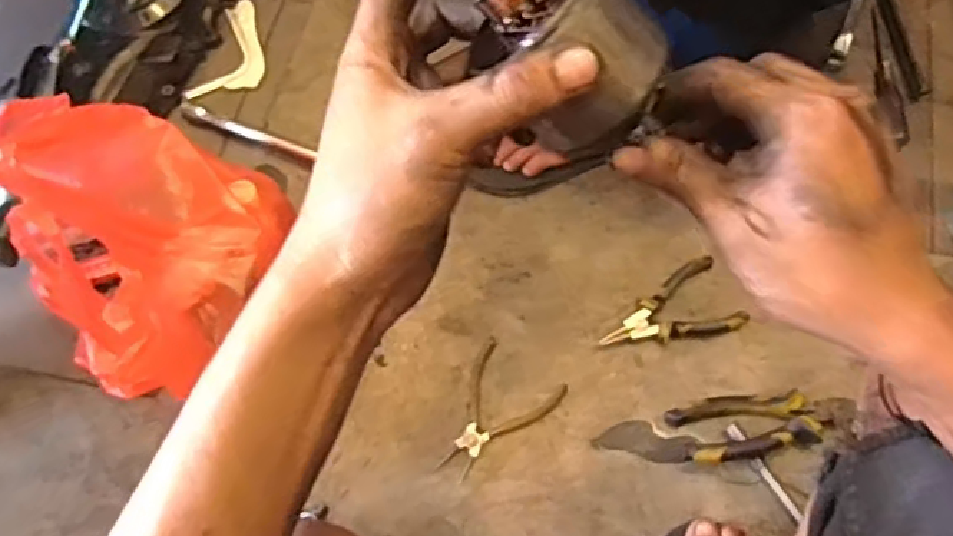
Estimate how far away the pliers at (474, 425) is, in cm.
81.0
